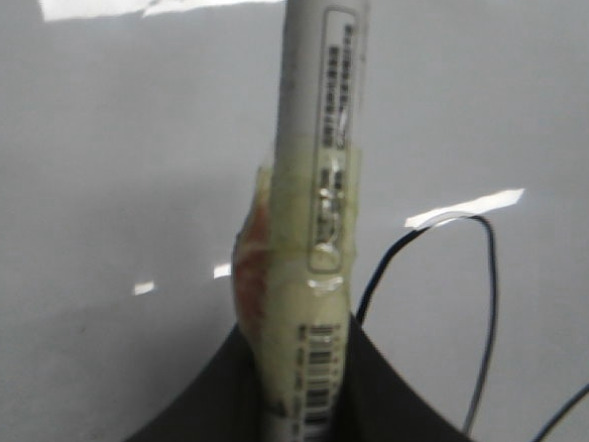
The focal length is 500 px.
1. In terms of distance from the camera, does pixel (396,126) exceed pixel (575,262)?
no
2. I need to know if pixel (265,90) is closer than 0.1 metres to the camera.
no
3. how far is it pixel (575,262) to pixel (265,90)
0.163 metres
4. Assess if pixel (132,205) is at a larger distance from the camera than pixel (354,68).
yes
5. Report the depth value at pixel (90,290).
0.152 metres
